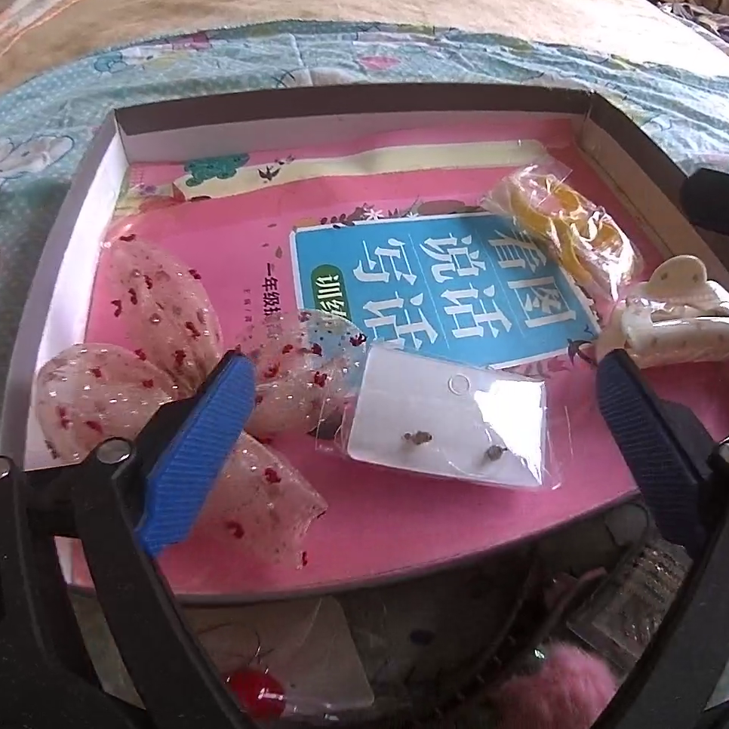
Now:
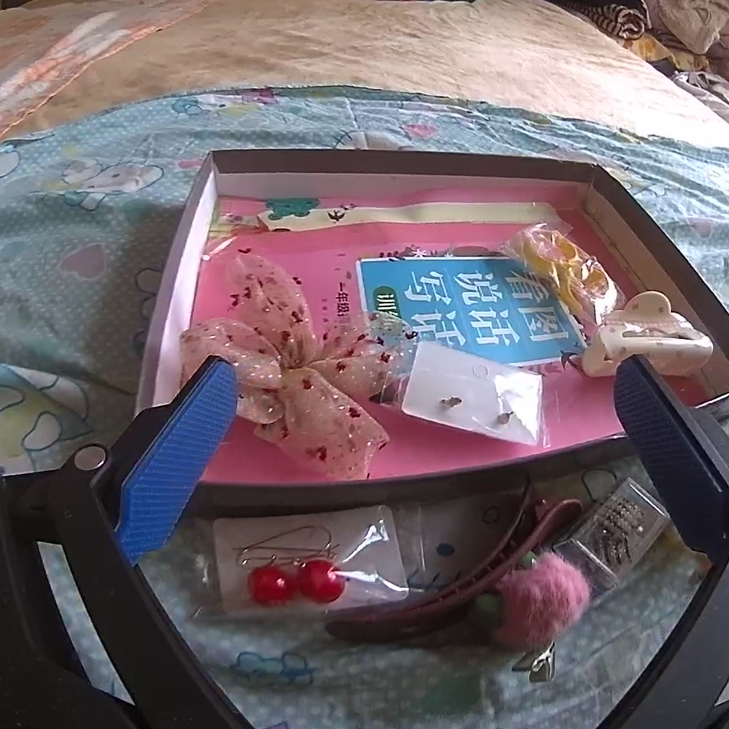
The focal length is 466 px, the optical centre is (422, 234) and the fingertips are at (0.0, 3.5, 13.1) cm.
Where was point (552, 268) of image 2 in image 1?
[550, 225]
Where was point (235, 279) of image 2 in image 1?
[119, 277]
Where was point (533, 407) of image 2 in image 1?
[534, 432]
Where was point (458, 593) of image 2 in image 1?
[441, 716]
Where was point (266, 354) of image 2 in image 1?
[153, 387]
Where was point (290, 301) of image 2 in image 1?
[185, 305]
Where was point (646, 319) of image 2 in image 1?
[677, 292]
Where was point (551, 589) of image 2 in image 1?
[565, 705]
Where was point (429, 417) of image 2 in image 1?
[386, 462]
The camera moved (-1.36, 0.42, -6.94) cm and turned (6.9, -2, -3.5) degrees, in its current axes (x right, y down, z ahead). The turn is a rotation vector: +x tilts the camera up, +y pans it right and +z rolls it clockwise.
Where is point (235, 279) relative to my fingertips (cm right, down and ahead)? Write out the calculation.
Same point in image 1: (119, 277)
Lens distortion: too large to triangulate
Depth by eye ~ 20.5 cm
Right of the camera ~ -8.7 cm
Down from the camera ~ 2.1 cm
Offset = (right, down, depth) - fingertips = (-8.7, 2.1, 20.5) - (0.0, 3.5, 13.1) = (-8.7, -1.4, 7.4) cm
Between the fingers? no
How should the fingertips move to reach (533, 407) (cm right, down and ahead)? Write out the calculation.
Same point in image 1: (534, 432)
Lens distortion: large, but it has little effect on this depth
With the camera's turn undone = (534, 432) rotated by (-6.9, 2, 3.5) degrees = (544, 512)
Shift in y = 512 - 407 = 105 px
Pixels from centre = 512 - 234 = 278 px
Depth = (focal length * move down - pixels from centre * move ahead) / shift = (466 * 0.42 - 278 * (-6.94)) / 105 = (195.72 - (-1929.32)) / 105 = 2125.04 / 105 = 20.2 cm
Right of the camera ~ 5.2 cm
Down from the camera ~ 8.1 cm
Offset = (right, down, depth) - fingertips = (5.2, 8.1, 20.2) - (0.0, 3.5, 13.1) = (5.2, 4.6, 7.1) cm
Between the fingers? no
